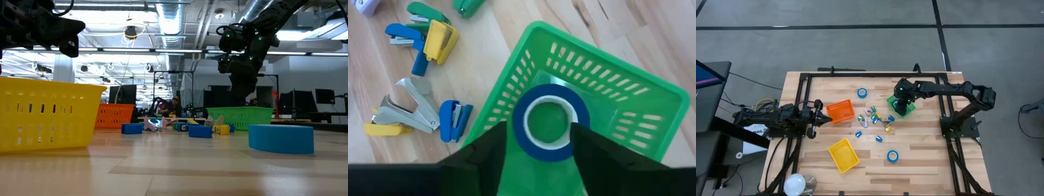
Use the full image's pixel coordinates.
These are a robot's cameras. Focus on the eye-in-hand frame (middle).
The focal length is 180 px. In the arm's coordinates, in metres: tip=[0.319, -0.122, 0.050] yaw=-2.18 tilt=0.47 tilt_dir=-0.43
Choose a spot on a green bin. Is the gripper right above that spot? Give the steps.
Green bin: at (631, 109)
Spot straight below the gripper: (538, 124)
Gap right in the image ≈ 0.074 m
Gap up in the image ≈ 0.014 m
Image right, in the arm's axes = (cos(yaw), sin(yaw)) = (cos(-2.18), sin(-2.18)) = (-0.572, -0.820)
Image up, in the arm's axes = (-sin(yaw), cos(yaw)) = (0.820, -0.572)
Move = gap right × image right + gap up × image up = 0.074 × (-0.572, -0.820) + 0.014 × (0.820, -0.572) = (-0.031, -0.069) m
Goal = tip + move = (0.319, -0.122) + (-0.031, -0.069) = (0.288, -0.191) m
Length of the move = √((-0.031)² + (-0.069)²) = 0.076 m
Lined up (within 0.02 m)? 0.076 ≥ 0.02, so no
